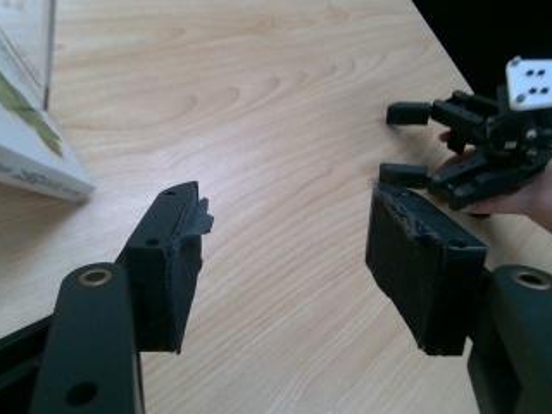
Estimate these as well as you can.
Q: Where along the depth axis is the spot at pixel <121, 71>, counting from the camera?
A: About 25.5 cm.
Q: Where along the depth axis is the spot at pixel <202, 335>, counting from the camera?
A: About 21.8 cm.
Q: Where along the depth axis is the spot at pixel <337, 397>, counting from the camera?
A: About 25.1 cm.
